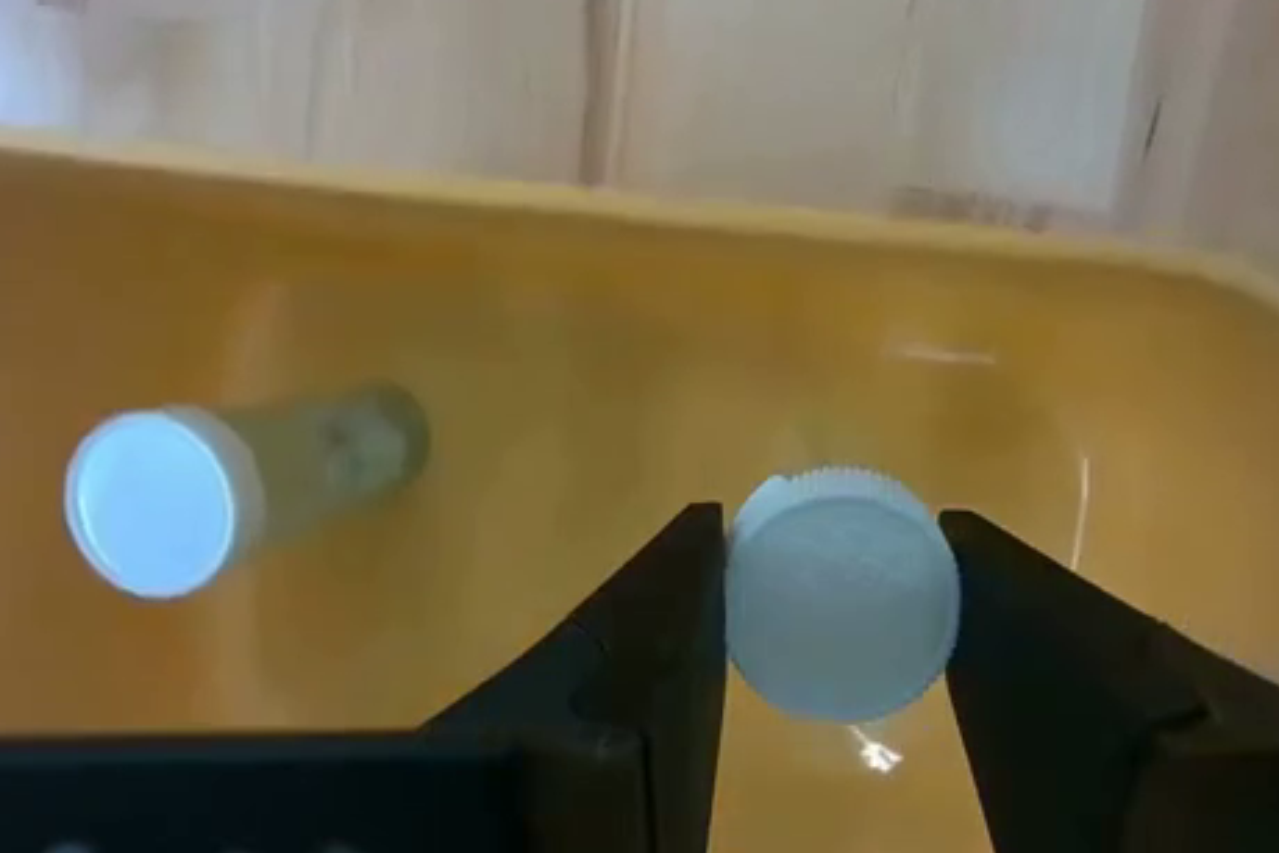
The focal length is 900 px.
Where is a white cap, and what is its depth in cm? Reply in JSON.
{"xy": [162, 473], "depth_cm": 12.0}
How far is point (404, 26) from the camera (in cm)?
17.2
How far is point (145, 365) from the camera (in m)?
0.17
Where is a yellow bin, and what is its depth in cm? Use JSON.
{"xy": [654, 351], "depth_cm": 17.3}
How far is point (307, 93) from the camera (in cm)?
17.6
